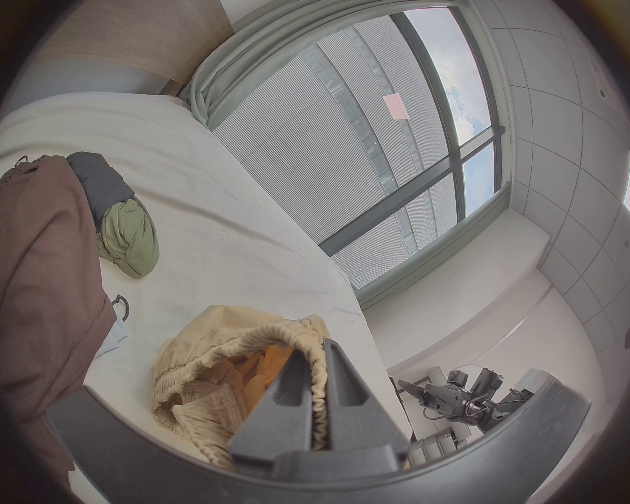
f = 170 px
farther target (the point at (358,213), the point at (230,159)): point at (358,213)
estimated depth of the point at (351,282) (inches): 74
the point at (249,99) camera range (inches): 31
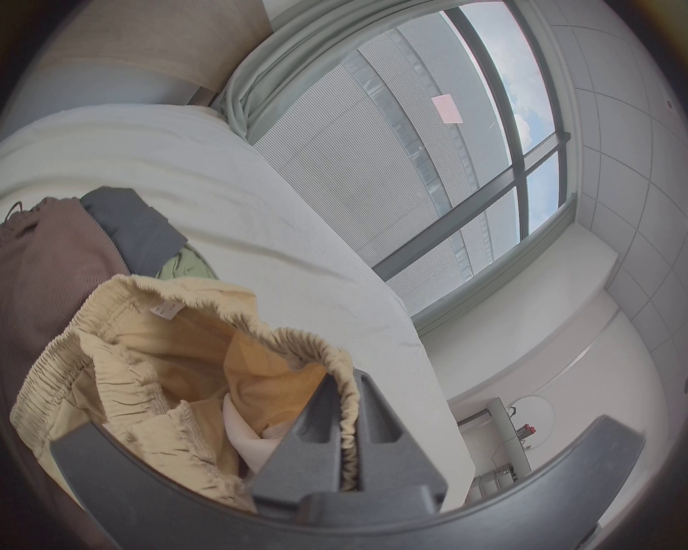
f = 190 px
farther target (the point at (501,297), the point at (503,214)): point at (501,297)
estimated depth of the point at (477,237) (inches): 56
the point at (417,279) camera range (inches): 63
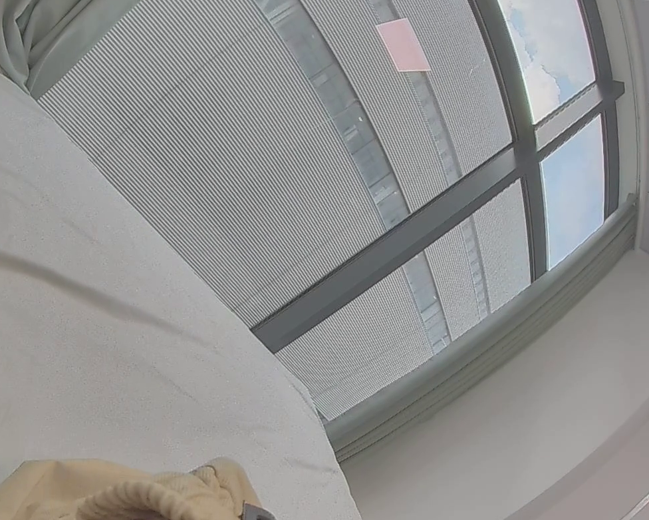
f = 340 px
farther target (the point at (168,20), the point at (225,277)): point at (225,277)
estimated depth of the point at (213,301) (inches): 45
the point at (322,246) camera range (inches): 61
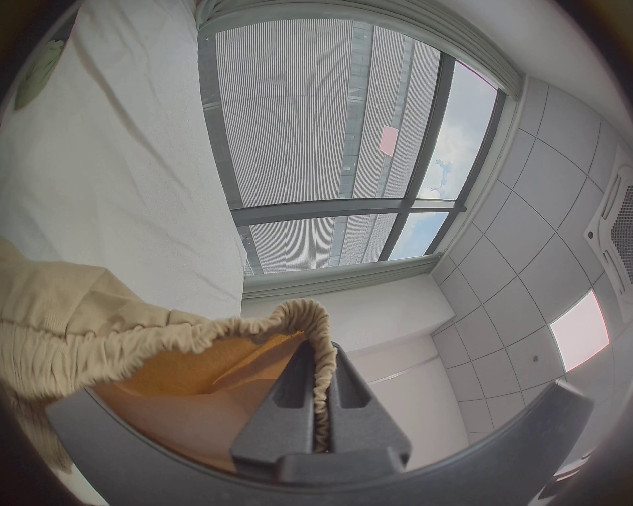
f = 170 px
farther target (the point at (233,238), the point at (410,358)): point at (410,358)
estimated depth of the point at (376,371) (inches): 82
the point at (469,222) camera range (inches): 65
